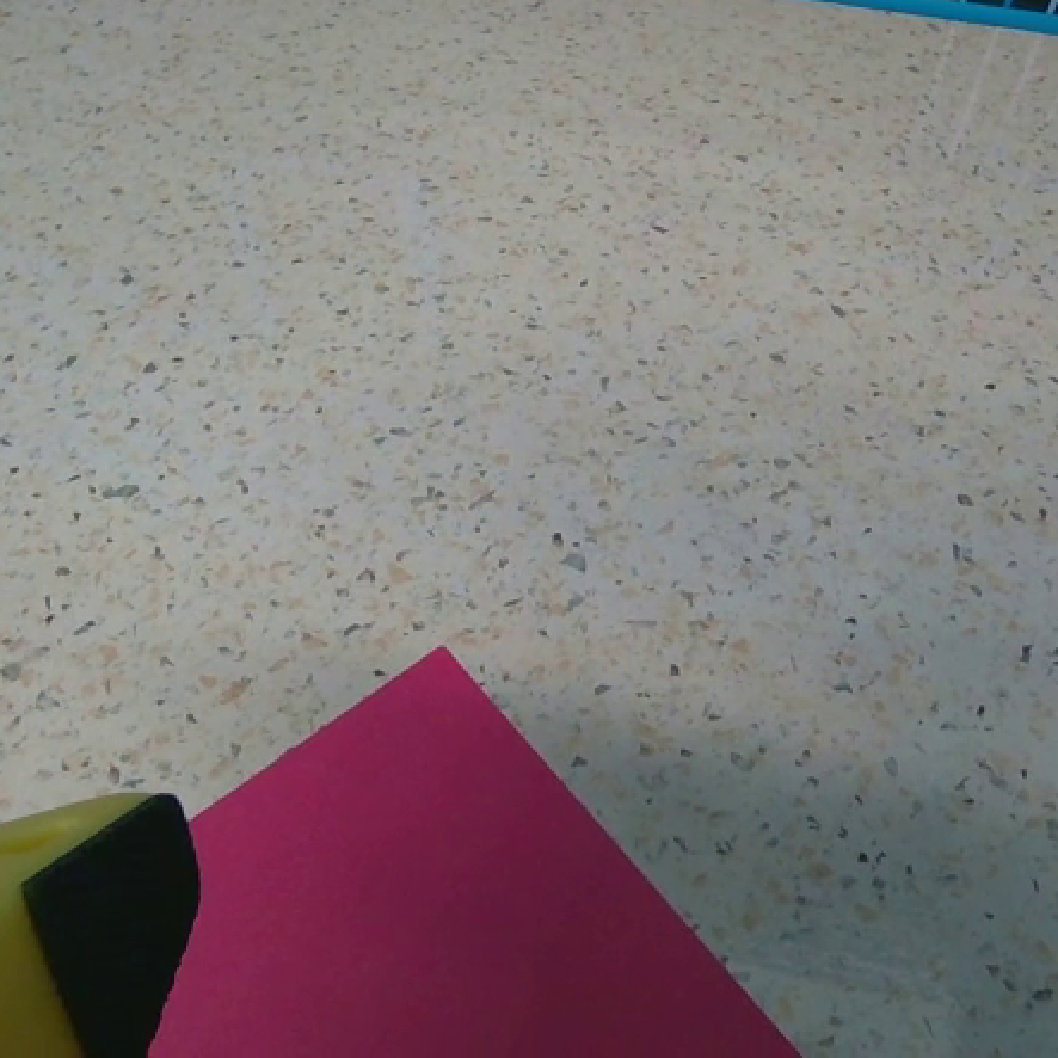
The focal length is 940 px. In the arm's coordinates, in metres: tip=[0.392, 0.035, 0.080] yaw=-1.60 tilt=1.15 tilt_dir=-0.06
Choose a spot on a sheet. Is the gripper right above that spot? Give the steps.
Sheet: at (457, 903)
Where the gripper would land: (612, 996)
Gap right in the picture ≈ -0.025 m
Gap up in the picture ≈ 0.014 m
Picture right, in the arm's axes = (cos(yaw), sin(yaw)) = (cos(-1.60), sin(-1.60)) = (-0.029, -1.000)
Picture up, in the arm's axes = (-sin(yaw), cos(yaw)) = (1.000, -0.029)
Move = gap right * picture right + gap up * picture up = -0.025 * (-0.029, -1.000) + 0.014 * (1.000, -0.029) = (0.015, 0.025) m
New position = tip + move = (0.392, 0.035) + (0.015, 0.025) = (0.407, 0.060) m
Distance to move = sqrt(0.015^2 + 0.025^2) = 0.029 m
Lined up (within 0.02 m)? 0.029 >= 0.02, so no
